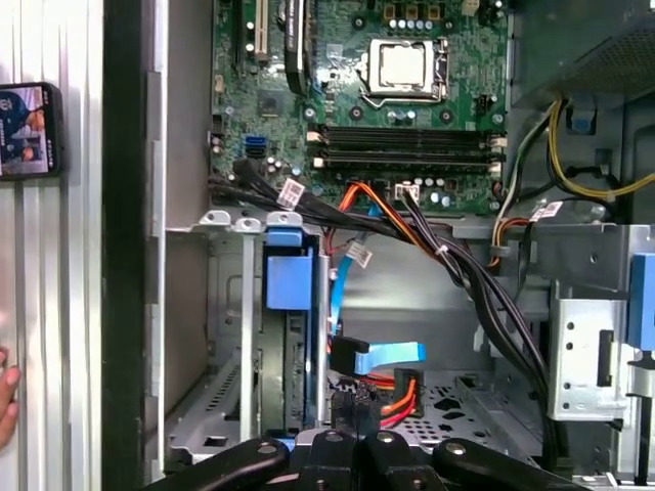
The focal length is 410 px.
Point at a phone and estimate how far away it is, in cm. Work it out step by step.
Position in the image: (31, 106)
Opposite edges: (32, 83), (32, 177)
Size in the image = 177 − 83 = 94 px
Physical size ≈ 7.9 cm
Distance = focal length × physical size ÷ size in the image = 410 × 7.9 ÷ 94 = 34.5 cm
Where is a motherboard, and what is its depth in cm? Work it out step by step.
Position in the image: (338, 92)
Opposite edges: (212, 104), (505, 107)
Size in the image = √((505 − 212)² + (107 − 104)²) = 293 px
Physical size ≈ 24.3 cm
Distance = focal length × physical size ÷ size in the image = 410 × 24.3 ÷ 293 = 34.0 cm
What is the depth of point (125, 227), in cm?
18.3
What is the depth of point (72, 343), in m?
0.362
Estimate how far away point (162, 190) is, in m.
0.188
